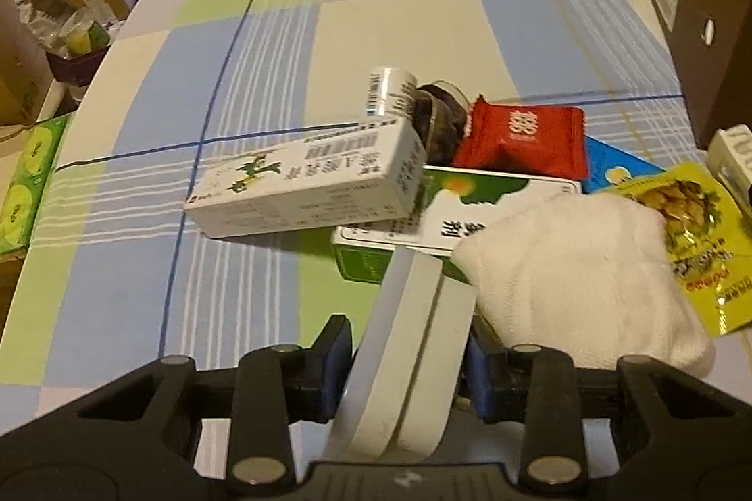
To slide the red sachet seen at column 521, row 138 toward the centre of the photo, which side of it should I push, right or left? right
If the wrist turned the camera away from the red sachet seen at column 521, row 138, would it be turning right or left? left
